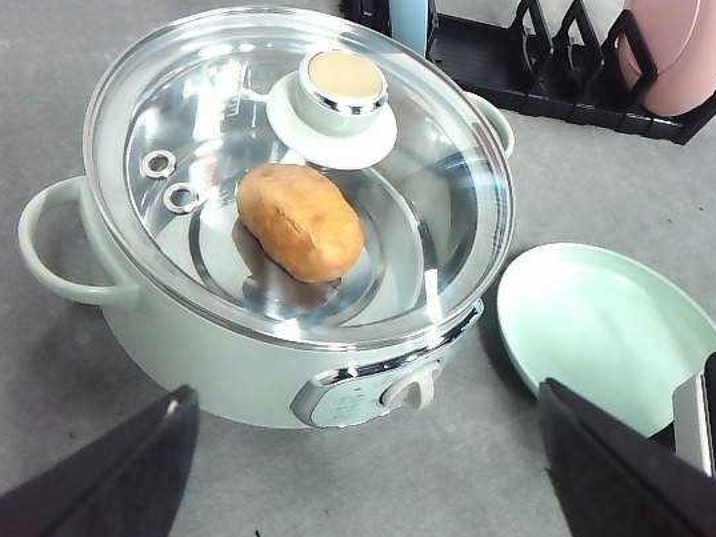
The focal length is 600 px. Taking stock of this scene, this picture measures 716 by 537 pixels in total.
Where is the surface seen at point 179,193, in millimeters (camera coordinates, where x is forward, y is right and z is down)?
(404, -118, -49)

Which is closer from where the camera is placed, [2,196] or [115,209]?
[115,209]

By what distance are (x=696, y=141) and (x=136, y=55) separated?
634 mm

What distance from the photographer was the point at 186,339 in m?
0.302

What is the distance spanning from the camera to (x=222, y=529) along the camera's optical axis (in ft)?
1.189

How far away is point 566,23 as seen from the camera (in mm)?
663

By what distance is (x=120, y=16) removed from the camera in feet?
1.844

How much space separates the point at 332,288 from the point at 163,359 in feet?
0.421

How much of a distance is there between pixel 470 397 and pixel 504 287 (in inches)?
3.86

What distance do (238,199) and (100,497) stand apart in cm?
32.5

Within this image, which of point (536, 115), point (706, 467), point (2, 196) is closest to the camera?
point (706, 467)

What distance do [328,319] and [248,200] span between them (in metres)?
0.096

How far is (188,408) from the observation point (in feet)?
0.392

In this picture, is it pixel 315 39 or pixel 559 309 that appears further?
pixel 559 309

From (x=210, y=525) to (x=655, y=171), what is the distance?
564mm

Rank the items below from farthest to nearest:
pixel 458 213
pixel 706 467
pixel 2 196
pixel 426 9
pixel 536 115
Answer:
pixel 536 115, pixel 426 9, pixel 2 196, pixel 458 213, pixel 706 467

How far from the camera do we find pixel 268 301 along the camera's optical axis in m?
0.407

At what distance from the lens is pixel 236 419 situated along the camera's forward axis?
365 mm

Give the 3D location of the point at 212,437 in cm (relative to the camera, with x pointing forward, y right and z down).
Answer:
(38.8, -9.1, 10.6)

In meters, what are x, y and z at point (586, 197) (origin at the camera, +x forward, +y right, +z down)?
(0.599, 0.228, -0.071)

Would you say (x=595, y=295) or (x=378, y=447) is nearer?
(x=378, y=447)

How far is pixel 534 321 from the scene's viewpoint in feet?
1.643

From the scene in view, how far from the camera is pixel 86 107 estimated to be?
1.634 feet
